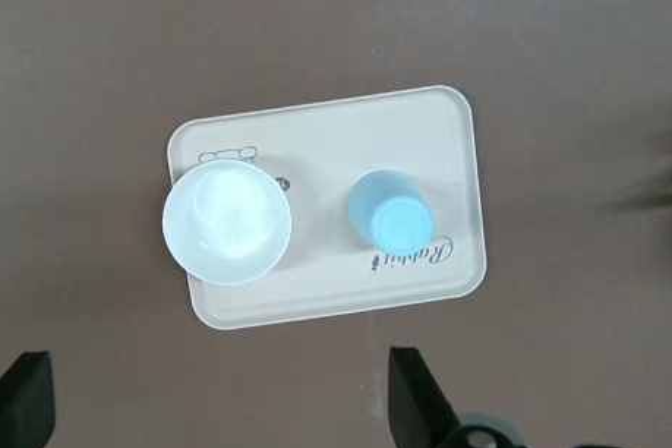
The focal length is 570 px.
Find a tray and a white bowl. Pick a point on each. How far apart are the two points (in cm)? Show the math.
Tray: pixel (445, 125), depth: about 57.2 cm
White bowl: pixel (227, 221), depth: about 56.7 cm
Gap across the image: about 24.0 cm
Depth gap = 57.2 - 56.7 = 0.5 cm
Total distance = sqrt(gap across the image^2 + depth gap^2) = sqrt(24.0^2 + 0.5^2) = 24.0 cm
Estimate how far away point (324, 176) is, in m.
0.58
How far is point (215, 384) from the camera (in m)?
0.60
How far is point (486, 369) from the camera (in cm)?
60.2
